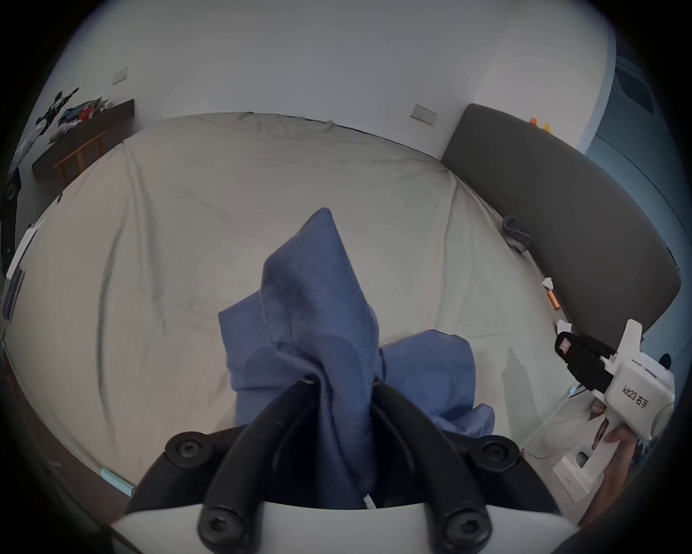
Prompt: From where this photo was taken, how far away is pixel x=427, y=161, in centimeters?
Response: I'd say 97.8 cm.

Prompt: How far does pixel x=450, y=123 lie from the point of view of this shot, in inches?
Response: 39.4 in.

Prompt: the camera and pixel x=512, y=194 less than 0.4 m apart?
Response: no

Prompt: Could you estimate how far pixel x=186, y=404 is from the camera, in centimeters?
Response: Around 13.2 cm.

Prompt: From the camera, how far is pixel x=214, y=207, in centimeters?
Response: 30.4 cm from the camera.

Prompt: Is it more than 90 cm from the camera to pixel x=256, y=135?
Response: no

